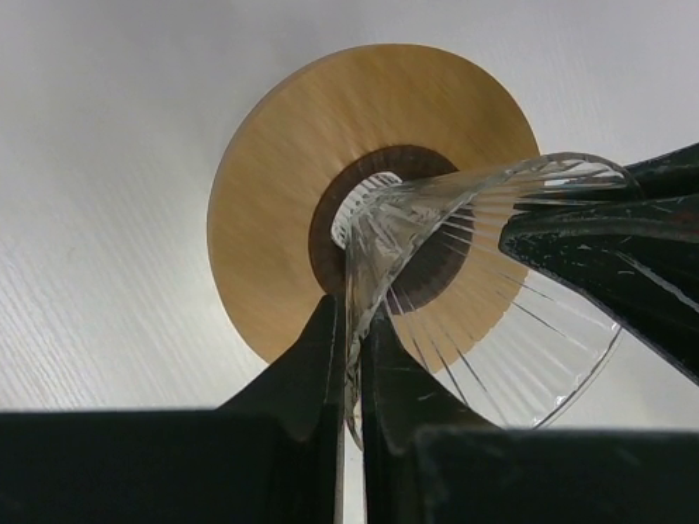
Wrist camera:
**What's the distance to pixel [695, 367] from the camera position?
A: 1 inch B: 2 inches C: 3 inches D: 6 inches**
D: 6 inches

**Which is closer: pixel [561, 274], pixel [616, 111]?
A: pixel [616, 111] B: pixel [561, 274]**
B: pixel [561, 274]

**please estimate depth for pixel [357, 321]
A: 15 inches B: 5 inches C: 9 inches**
B: 5 inches

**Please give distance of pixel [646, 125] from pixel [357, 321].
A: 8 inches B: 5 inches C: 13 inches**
C: 13 inches

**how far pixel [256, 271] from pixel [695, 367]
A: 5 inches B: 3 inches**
A: 5 inches

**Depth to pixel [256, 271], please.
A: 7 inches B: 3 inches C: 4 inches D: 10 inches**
A: 7 inches

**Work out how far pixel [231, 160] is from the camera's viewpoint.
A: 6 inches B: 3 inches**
A: 6 inches

